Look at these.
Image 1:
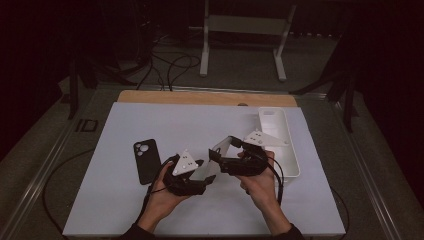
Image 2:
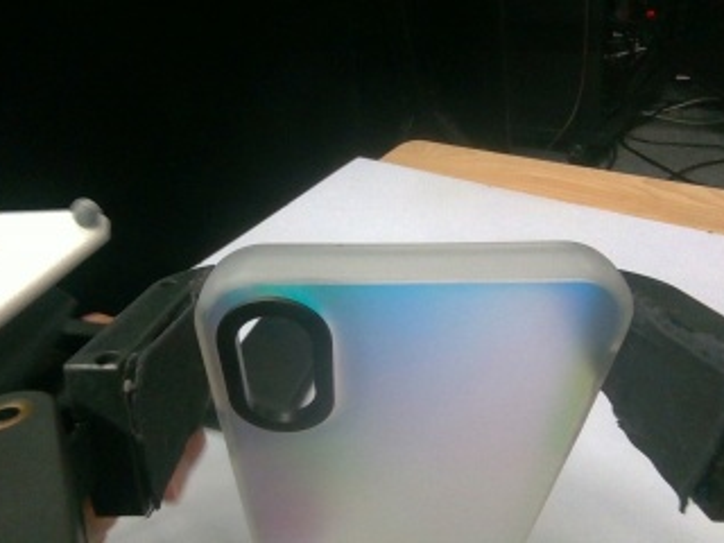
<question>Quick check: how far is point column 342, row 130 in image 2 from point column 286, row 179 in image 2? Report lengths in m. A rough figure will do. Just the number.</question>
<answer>0.3</answer>
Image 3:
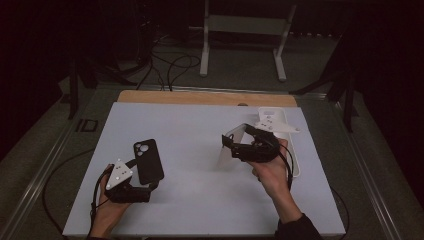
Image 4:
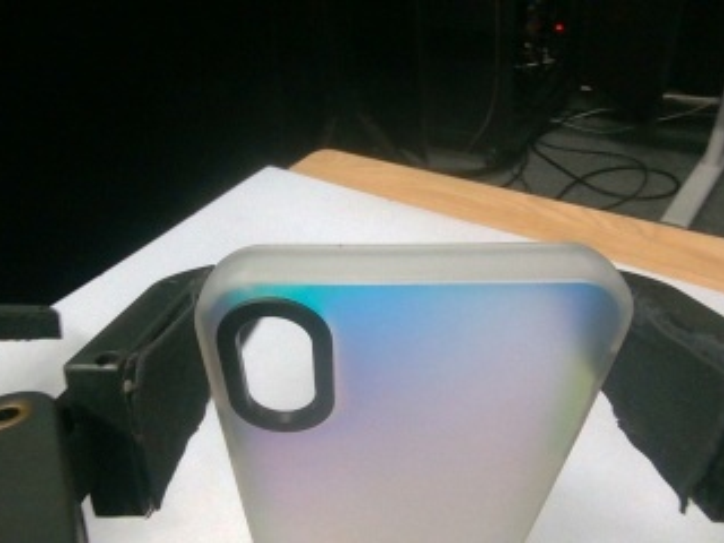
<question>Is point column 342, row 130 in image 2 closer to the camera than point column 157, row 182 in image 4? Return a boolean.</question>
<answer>false</answer>
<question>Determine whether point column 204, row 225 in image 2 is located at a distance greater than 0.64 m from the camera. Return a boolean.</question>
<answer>true</answer>
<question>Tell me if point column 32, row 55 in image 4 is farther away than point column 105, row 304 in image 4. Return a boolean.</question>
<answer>true</answer>
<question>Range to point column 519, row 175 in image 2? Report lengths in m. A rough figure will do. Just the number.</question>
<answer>0.5</answer>
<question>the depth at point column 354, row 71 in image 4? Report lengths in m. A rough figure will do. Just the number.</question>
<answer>1.5</answer>
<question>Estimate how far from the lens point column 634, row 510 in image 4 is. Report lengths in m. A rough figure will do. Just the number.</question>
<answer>0.3</answer>
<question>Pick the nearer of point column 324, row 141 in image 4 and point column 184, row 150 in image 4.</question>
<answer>point column 184, row 150 in image 4</answer>
